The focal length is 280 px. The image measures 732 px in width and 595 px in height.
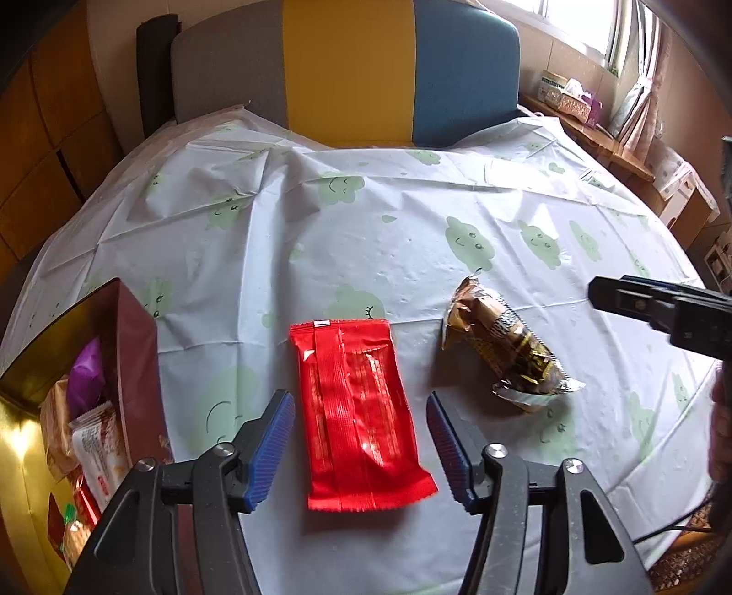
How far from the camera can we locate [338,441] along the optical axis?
0.127m

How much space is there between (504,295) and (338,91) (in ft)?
2.501

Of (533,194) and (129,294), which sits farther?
(533,194)

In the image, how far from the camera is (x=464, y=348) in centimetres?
17.5

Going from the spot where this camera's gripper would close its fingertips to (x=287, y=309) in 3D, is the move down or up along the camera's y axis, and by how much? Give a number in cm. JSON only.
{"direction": "up", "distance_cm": 4.2}

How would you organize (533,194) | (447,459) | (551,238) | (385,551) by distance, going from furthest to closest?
(533,194) → (551,238) → (385,551) → (447,459)

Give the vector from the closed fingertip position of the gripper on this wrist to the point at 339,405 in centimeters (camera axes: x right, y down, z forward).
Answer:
(-1.0, 0.8, 0.7)

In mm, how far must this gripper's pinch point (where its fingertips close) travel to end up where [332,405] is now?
17

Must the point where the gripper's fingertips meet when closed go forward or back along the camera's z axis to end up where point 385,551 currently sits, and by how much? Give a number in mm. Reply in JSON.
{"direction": "back", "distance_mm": 21}

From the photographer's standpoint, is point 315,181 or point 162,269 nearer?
point 162,269

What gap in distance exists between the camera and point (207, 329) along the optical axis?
0.580 ft

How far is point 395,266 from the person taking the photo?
21.0 cm

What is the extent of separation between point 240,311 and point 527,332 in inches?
7.28

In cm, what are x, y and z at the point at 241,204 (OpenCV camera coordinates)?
(-11.9, -11.6, 24.8)

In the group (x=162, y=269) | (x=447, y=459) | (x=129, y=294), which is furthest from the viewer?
(x=162, y=269)

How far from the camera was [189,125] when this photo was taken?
1.587 ft

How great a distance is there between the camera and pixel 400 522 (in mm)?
119

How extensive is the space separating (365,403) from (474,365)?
0.078 meters

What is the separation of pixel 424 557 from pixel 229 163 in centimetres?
44.1

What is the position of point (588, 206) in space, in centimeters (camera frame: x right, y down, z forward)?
(35.4, -17.6, 30.2)

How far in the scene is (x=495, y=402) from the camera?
156 mm

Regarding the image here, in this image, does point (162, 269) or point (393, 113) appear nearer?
point (162, 269)

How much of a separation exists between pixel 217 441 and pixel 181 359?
65 mm

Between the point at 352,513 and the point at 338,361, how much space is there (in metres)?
0.084

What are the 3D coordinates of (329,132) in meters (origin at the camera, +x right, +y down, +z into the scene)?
(-0.089, -0.553, 0.695)

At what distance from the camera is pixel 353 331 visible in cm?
16.9

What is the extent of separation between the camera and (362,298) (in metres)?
0.192
